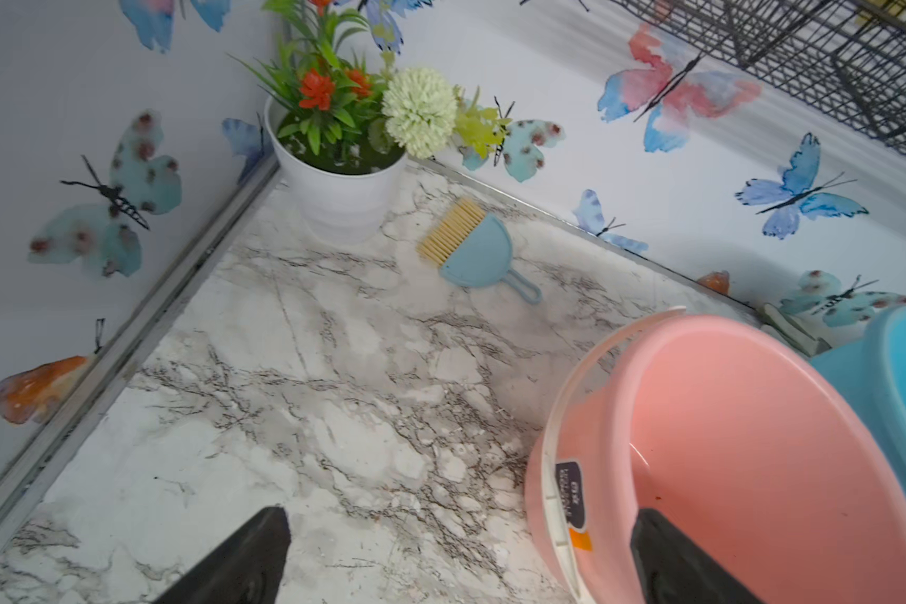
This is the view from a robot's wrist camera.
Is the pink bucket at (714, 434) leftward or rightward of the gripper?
right
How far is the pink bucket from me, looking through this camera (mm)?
314
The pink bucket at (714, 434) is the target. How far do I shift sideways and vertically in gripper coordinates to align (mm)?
right by 231, then down by 138
